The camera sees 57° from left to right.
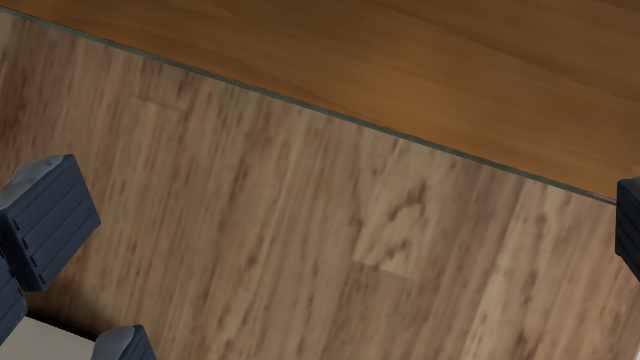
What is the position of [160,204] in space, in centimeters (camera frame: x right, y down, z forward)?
(-10.4, 1.6, 38.8)

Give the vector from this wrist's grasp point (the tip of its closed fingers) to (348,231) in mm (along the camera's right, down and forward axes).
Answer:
(9, 15, 223)

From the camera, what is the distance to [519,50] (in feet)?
1.147

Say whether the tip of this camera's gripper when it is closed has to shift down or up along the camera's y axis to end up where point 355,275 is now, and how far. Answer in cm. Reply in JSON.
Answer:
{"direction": "down", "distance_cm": 4.3}

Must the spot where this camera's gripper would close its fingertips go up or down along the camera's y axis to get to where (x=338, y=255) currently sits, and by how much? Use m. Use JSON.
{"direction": "down", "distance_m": 0.031}

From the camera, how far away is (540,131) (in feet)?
1.161

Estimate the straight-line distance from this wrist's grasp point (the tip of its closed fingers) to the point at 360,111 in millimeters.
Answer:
221

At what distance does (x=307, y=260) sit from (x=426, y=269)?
0.075 m

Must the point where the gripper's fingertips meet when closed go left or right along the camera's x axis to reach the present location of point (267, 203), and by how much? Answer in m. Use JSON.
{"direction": "left", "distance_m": 0.043}

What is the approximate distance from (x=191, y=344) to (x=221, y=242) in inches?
2.91

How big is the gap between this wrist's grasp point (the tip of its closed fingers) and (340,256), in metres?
0.227

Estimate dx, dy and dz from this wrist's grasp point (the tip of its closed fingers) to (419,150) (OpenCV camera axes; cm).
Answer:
(5.2, -3.5, 21.1)

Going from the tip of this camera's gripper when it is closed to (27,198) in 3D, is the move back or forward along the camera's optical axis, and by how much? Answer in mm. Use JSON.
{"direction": "back", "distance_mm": 26}

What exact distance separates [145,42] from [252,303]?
0.593 feet

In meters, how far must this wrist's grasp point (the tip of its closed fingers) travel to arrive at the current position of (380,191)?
0.219

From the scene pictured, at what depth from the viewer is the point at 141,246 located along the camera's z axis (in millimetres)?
394

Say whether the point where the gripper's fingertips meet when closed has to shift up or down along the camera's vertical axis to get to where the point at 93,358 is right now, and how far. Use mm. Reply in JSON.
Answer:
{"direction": "down", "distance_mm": 31}

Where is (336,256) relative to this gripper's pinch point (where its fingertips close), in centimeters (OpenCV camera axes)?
(0.1, 3.1, 22.6)

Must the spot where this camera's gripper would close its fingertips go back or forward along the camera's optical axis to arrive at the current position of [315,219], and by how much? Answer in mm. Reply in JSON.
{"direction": "forward", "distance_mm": 224}

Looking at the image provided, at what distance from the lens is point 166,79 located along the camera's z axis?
377 mm
